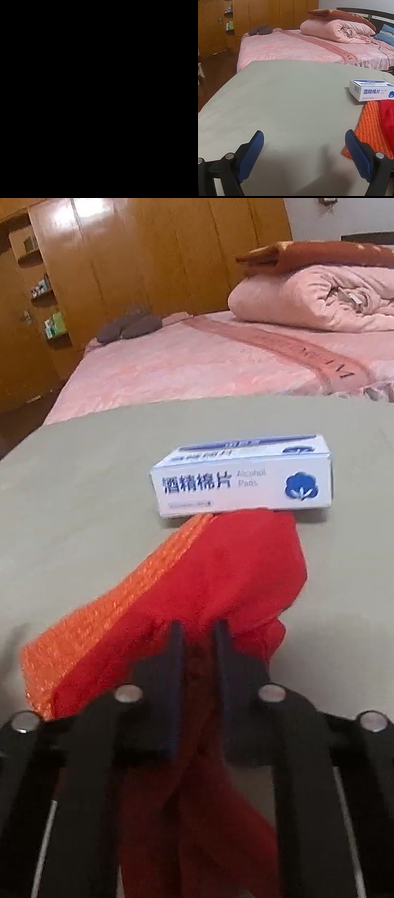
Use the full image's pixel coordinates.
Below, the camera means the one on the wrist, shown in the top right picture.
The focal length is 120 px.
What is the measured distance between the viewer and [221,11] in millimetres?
2162

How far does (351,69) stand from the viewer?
0.357 meters

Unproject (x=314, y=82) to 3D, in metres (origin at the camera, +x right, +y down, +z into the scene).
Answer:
(0.044, -0.040, 0.296)

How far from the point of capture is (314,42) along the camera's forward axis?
91.3 centimetres

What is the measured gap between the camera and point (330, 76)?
319 millimetres

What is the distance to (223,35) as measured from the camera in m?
2.591

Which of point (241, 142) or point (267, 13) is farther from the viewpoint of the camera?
point (267, 13)

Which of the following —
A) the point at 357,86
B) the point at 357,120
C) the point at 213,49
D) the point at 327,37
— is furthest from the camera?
the point at 213,49

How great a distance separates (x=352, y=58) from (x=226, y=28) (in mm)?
3067

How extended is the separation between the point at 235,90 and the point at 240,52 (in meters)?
0.669

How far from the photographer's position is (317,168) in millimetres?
132

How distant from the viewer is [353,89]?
9.23 inches

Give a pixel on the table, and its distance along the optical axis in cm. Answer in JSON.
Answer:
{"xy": [285, 102], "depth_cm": 23.6}

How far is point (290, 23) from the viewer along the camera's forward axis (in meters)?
2.764

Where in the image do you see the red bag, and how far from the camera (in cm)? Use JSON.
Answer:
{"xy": [390, 120], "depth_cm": 14.8}

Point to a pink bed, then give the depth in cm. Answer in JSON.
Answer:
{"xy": [314, 47], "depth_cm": 79.0}

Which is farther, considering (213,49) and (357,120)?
(213,49)

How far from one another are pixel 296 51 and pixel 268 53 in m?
0.170

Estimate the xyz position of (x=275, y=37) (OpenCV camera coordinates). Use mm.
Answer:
(-220, -629, 1143)

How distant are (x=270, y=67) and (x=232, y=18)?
10.210 feet
